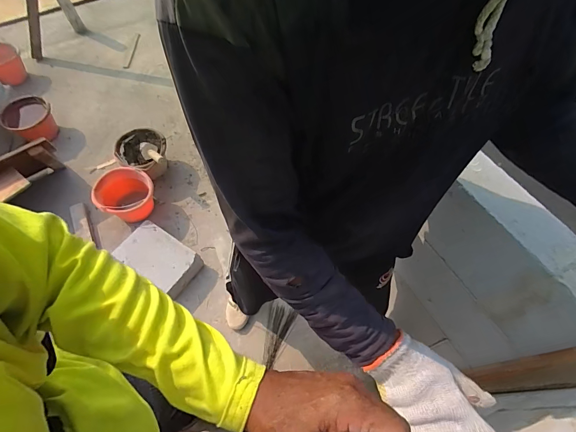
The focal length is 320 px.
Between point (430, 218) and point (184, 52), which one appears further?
point (430, 218)

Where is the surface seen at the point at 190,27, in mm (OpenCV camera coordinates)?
(-64, -123, 212)

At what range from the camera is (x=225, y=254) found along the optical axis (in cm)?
146.3

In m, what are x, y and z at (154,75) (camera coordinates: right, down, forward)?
(-0.956, -1.010, 2.332)

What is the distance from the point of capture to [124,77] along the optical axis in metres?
2.381

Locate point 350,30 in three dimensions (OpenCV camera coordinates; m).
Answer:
(0.043, -0.127, 0.222)

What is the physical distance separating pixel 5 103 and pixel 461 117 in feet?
8.746

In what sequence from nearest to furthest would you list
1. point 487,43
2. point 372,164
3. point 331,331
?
point 487,43
point 372,164
point 331,331

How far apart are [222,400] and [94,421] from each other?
23.2 centimetres

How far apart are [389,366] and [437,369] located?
0.058 meters

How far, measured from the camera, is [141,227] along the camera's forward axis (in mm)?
1416

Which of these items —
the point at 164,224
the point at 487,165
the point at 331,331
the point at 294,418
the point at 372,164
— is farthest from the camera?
the point at 164,224

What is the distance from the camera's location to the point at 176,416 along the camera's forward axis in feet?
2.161

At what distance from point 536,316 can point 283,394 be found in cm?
57.9

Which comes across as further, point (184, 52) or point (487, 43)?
point (487, 43)

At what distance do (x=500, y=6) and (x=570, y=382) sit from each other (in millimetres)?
549

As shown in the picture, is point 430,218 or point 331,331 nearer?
point 331,331

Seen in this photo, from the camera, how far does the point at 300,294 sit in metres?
0.374

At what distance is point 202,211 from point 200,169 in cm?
26.6

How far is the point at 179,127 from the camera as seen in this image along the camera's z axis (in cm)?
191.6

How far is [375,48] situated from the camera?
239 millimetres

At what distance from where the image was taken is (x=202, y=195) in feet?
5.403

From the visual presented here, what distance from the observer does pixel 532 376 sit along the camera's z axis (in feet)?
1.827
